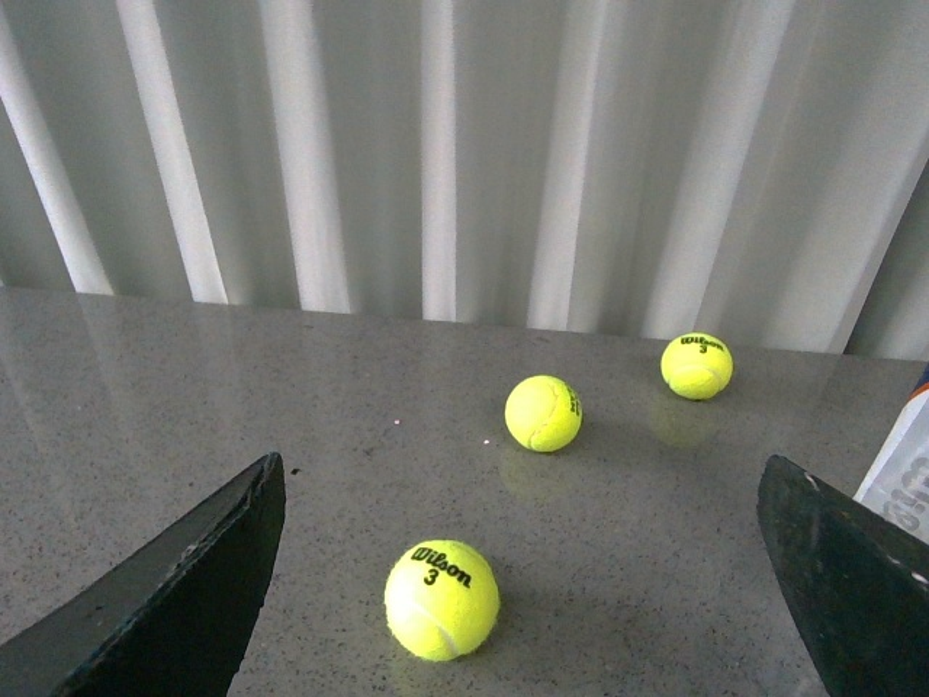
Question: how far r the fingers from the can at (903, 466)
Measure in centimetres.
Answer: approx. 30.7 cm

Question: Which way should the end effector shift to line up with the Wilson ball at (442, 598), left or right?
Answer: left

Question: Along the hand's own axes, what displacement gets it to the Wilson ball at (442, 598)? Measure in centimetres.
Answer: left: 2.1 cm, then down: 20.8 cm, then forward: 13.3 cm

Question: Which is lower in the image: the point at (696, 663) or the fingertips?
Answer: the point at (696, 663)

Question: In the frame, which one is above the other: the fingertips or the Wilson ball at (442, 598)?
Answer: the fingertips

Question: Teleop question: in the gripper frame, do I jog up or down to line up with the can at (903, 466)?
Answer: down

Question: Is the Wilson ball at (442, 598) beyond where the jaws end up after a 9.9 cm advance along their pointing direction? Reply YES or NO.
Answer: YES

